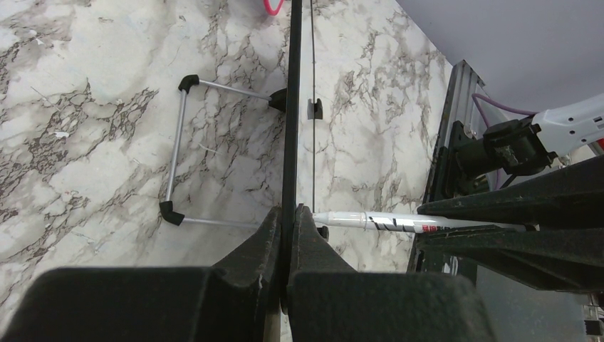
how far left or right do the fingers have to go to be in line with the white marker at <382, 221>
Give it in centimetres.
4.9 to the right
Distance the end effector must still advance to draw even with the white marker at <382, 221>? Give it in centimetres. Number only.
0.5
